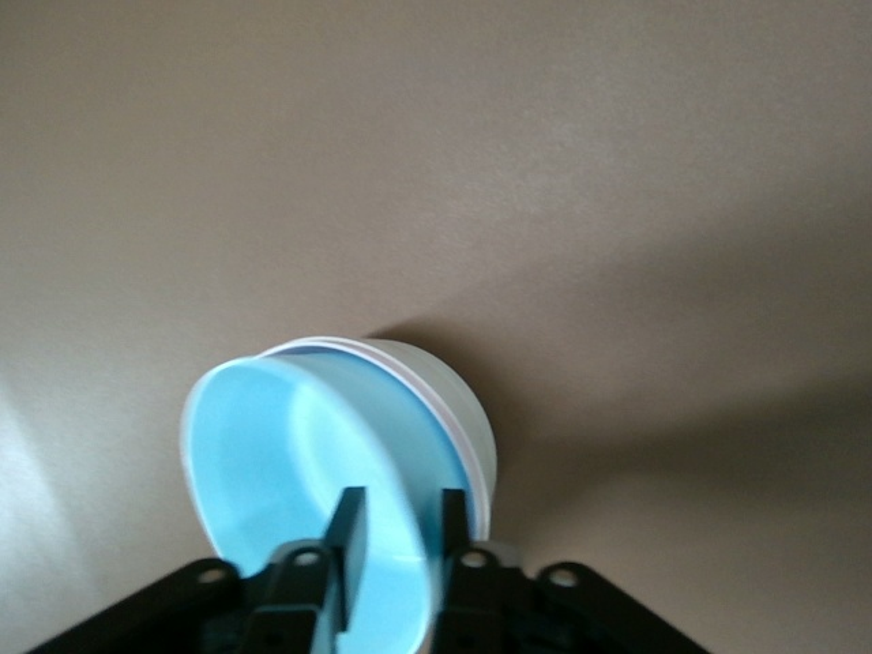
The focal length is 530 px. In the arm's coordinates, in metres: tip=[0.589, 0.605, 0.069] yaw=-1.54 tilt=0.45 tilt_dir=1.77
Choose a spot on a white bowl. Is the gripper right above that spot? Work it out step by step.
White bowl: pixel (470, 409)
Where the gripper would land: (479, 443)
Error right in the image ≈ 0.003 m
Error up in the image ≈ 0.021 m
Image right, in the arm's axes = (cos(yaw), sin(yaw)) = (cos(-1.54), sin(-1.54)) = (0.031, -1.000)
Image up, in the arm's axes = (-sin(yaw), cos(yaw)) = (1.000, 0.031)
Move = error right × image right + error up × image up = 0.003 × (0.031, -1.000) + 0.021 × (1.000, 0.031) = (0.021, -0.002) m
Goal = tip + move = (0.589, 0.605) + (0.021, -0.002) = (0.610, 0.603) m
Length of the move = √(0.021² + (-0.002)²) = 0.021 m
Lined up (within 0.02 m)? 0.021 ≥ 0.02, so no
